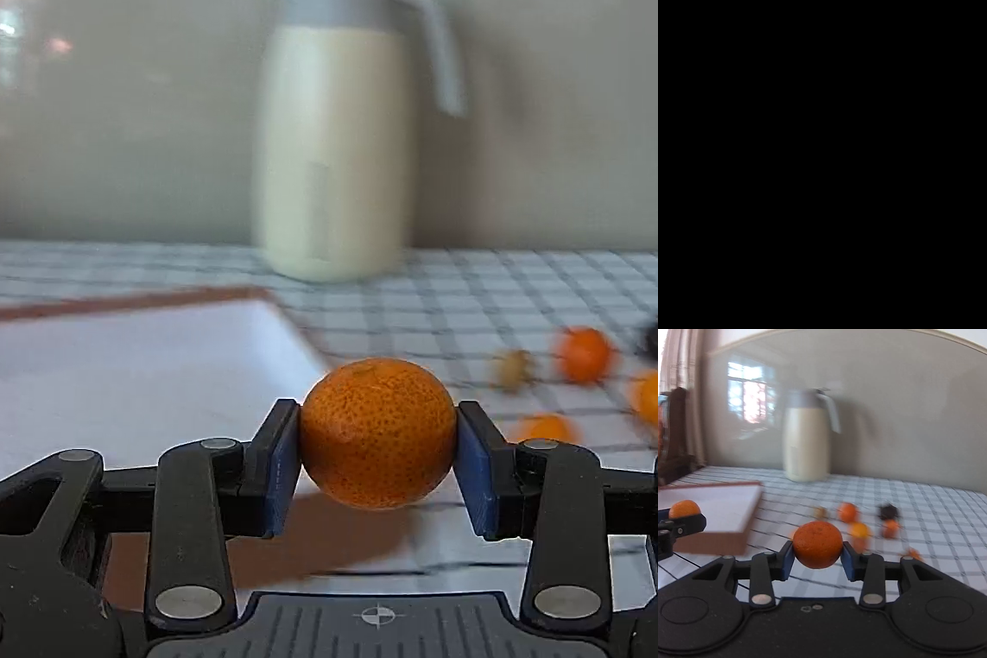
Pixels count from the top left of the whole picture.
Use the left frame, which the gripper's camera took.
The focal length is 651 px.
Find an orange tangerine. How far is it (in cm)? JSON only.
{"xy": [376, 432], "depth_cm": 13.3}
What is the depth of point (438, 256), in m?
0.661
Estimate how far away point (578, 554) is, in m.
0.070
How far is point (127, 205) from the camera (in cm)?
67.2
